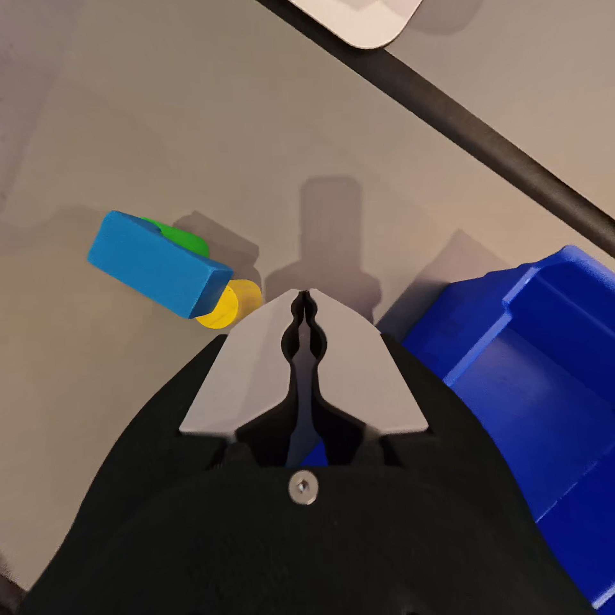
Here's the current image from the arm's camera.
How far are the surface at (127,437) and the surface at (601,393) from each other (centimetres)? Around 31 centimetres.
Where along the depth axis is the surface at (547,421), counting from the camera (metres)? I'd estimate 0.21 metres.
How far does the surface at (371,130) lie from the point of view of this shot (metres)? Around 0.20 metres.
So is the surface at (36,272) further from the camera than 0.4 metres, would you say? No.
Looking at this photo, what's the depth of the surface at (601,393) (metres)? The camera is 0.20 metres from the surface at (601,393).
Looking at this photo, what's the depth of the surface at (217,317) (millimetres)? I'd estimate 161 millimetres.
